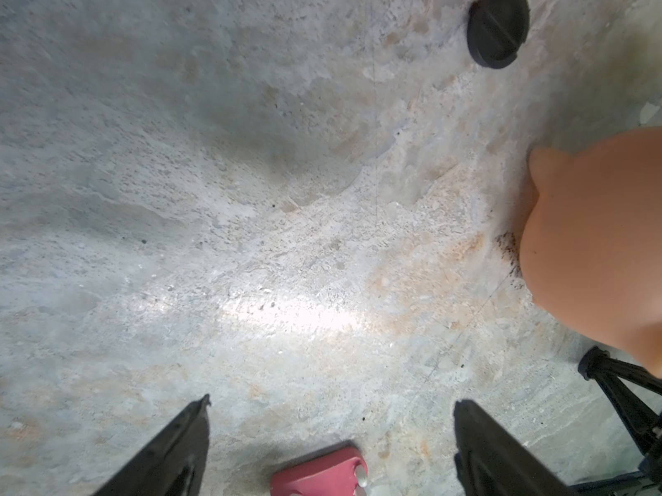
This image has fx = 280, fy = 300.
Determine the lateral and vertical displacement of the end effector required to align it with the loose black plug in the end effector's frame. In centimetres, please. The move is 8.8 cm right and 11.9 cm up.
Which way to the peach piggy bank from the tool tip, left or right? The answer is right.
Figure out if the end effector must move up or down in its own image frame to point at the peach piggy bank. Up, toward the peach piggy bank.
